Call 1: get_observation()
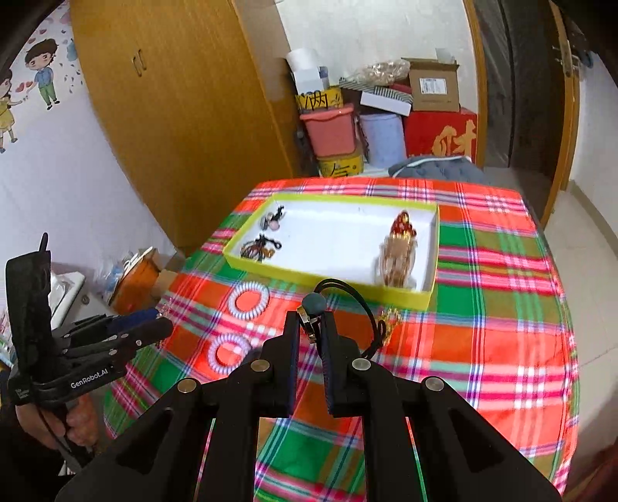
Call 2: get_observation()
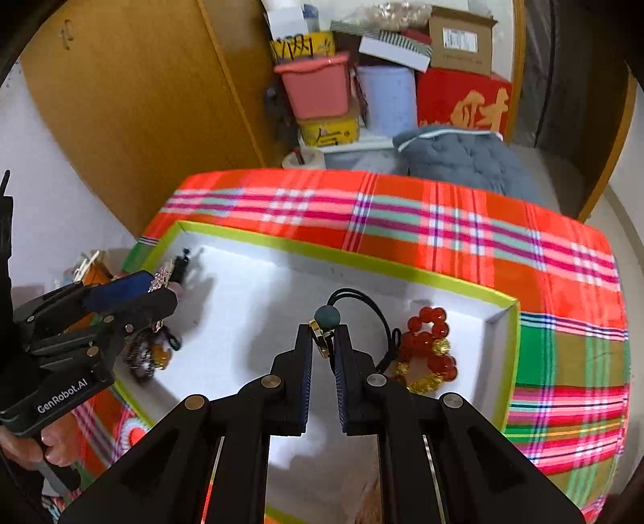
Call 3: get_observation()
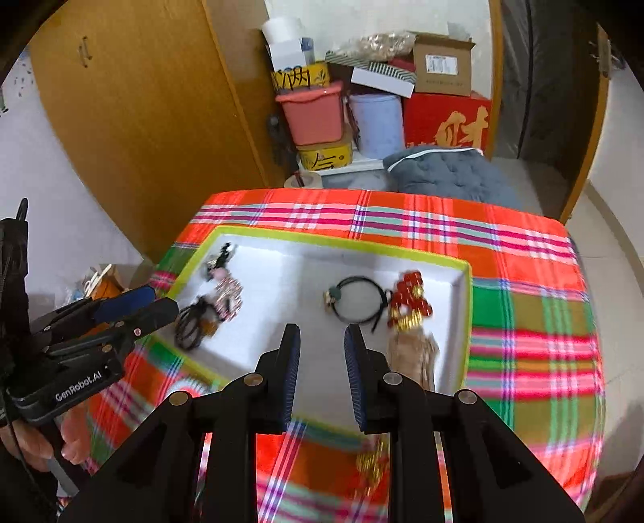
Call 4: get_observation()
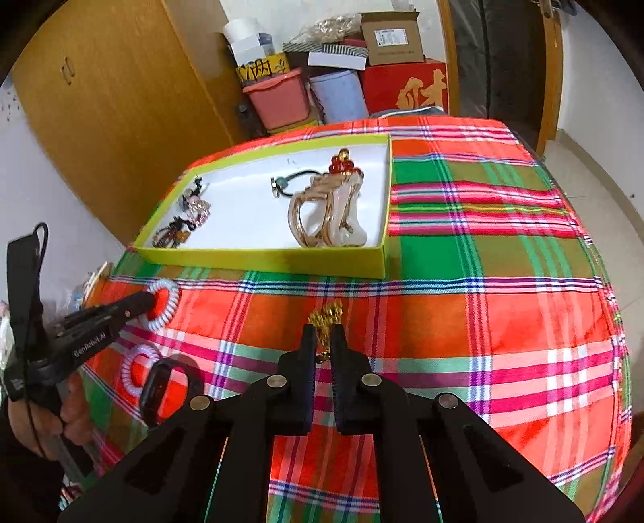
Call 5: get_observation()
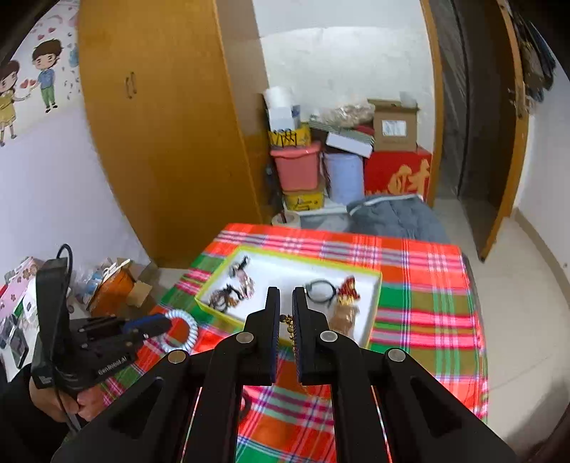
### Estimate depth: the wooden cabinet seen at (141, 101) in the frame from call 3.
Estimated at 16.7 inches.

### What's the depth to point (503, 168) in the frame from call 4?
7.7 inches or so.

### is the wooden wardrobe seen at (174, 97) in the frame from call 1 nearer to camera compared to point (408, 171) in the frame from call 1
yes

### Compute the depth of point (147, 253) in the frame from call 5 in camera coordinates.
Depth: 46.4 inches.

